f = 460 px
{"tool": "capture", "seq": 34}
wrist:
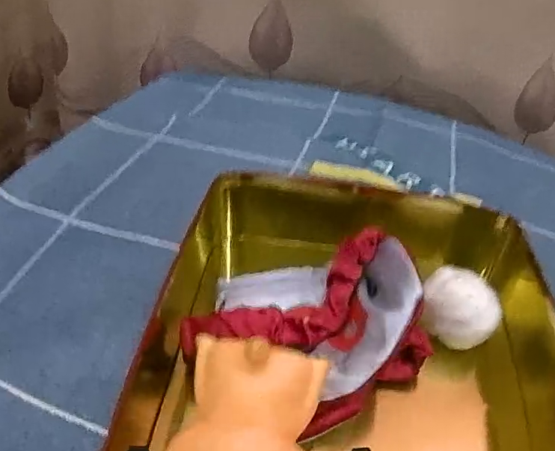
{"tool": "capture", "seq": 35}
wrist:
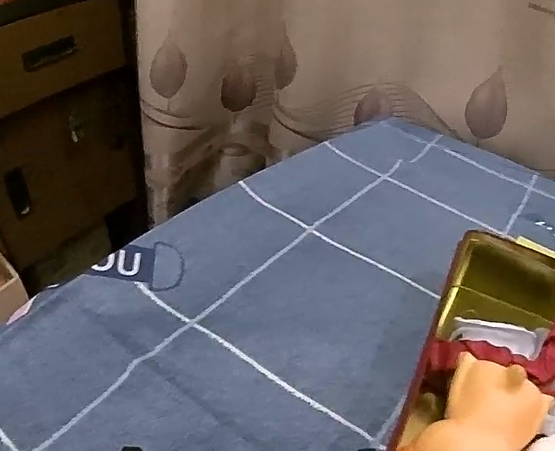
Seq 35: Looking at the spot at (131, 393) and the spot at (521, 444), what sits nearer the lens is the spot at (521, 444).
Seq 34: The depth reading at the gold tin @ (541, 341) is 18.9 cm.
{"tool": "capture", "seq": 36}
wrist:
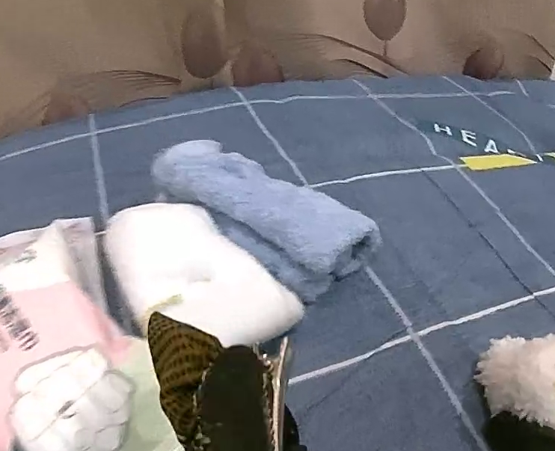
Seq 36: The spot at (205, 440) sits 9.3 cm from the camera.
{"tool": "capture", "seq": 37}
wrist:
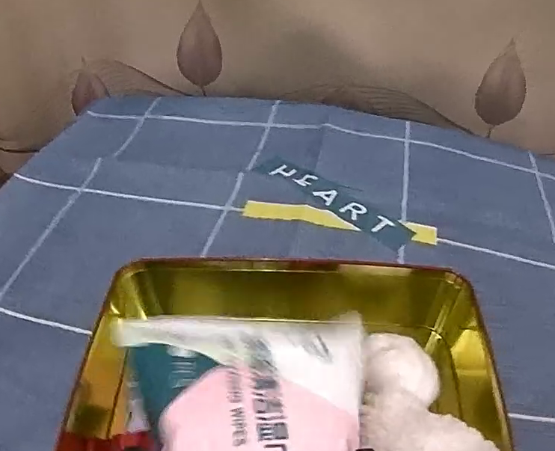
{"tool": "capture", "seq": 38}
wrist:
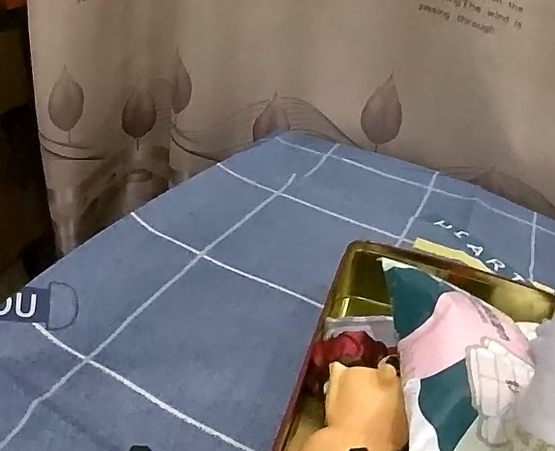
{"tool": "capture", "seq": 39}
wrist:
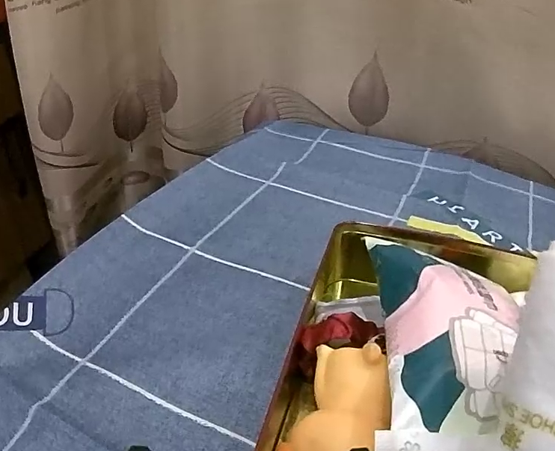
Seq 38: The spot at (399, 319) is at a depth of 21.2 cm.
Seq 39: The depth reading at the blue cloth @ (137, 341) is 26.7 cm.
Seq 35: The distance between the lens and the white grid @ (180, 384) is 22.1 cm.
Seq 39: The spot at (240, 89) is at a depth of 58.4 cm.
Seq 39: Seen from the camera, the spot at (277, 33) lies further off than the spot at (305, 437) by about 36.3 cm.
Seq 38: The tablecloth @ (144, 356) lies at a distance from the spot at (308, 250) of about 16.3 cm.
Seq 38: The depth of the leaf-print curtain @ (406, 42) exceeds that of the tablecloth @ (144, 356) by 21.5 cm.
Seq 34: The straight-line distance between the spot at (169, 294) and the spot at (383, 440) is 11.1 cm.
